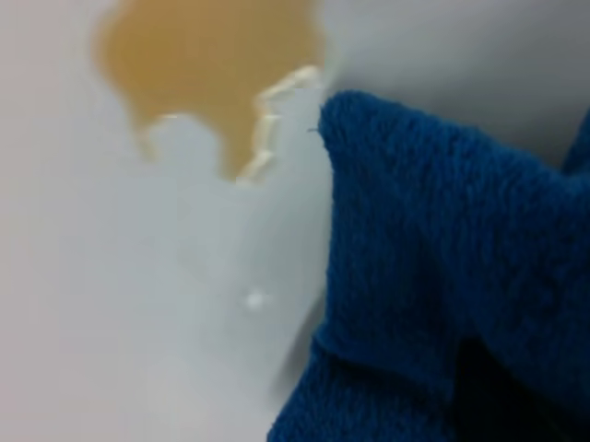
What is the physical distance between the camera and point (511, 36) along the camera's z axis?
0.433 feet

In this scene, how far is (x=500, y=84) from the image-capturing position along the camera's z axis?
0.134 m

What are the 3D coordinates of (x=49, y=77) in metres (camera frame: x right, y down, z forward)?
(-0.061, -0.037, 0.143)

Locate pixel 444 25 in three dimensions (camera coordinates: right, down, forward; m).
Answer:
(0.036, -0.047, 0.132)

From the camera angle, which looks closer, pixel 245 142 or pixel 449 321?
pixel 449 321

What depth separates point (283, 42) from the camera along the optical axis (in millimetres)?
135

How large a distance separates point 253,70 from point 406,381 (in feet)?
0.268

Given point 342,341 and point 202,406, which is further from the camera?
point 202,406

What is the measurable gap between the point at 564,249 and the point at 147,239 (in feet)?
0.330

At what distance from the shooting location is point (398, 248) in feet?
0.406

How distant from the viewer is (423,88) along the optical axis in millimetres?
136

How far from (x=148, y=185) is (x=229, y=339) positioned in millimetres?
48

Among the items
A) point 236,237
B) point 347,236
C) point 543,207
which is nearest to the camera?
point 543,207

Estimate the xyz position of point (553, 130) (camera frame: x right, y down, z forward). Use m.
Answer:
(0.063, -0.023, 0.135)

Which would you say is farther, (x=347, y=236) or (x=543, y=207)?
(x=347, y=236)

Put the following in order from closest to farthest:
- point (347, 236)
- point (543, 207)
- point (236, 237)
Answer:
point (543, 207)
point (347, 236)
point (236, 237)

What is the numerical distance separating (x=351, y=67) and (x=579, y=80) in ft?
0.173

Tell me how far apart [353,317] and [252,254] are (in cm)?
3.5

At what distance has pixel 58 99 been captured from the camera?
0.144 meters

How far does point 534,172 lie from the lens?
0.110m

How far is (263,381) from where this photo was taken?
160 millimetres

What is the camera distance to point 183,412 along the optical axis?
164mm
